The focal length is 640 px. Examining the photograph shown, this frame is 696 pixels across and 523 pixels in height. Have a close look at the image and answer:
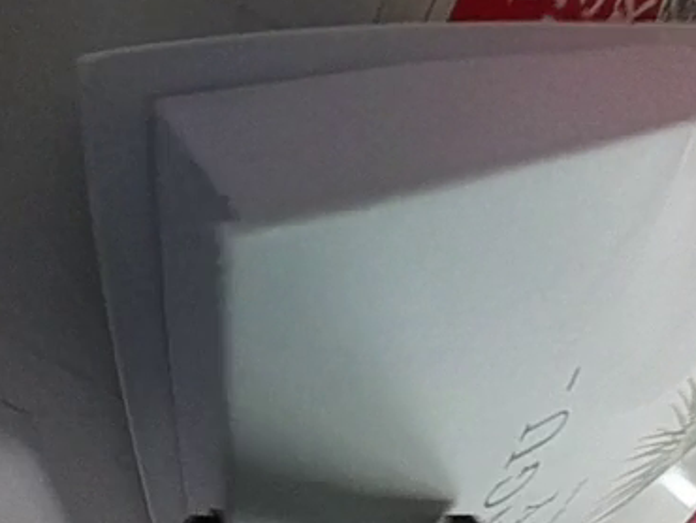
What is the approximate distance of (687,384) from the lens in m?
0.151

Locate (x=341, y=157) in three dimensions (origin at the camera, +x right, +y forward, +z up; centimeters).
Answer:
(-0.1, 6.1, 1.0)

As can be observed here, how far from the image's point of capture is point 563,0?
0.104m

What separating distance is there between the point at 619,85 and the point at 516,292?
0.126ft

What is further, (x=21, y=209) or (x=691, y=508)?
(x=691, y=508)

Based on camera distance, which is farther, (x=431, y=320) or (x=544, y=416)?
(x=544, y=416)

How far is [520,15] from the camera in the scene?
0.328ft

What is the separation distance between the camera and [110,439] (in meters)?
0.117

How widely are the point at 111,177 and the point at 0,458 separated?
61 millimetres

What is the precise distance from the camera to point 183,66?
0.268 ft

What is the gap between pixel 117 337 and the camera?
10.1cm

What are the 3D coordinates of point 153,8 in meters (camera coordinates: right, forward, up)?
(-0.027, 0.082, 0.035)

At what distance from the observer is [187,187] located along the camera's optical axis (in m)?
0.060

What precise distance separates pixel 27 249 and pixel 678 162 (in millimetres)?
97

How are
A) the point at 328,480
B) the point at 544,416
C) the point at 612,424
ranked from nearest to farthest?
the point at 328,480
the point at 544,416
the point at 612,424

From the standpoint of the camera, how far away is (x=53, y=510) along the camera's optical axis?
11.8cm

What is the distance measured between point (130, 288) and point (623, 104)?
0.077 m

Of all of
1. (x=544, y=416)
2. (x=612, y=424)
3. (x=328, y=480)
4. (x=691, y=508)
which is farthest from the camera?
(x=691, y=508)

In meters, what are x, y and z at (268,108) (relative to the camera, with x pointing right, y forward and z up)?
(-0.009, 0.068, 0.017)

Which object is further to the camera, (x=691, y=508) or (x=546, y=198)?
(x=691, y=508)

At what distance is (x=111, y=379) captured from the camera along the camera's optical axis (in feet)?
0.361

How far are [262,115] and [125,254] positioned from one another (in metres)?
0.038

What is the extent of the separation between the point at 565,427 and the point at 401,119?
7.0 centimetres
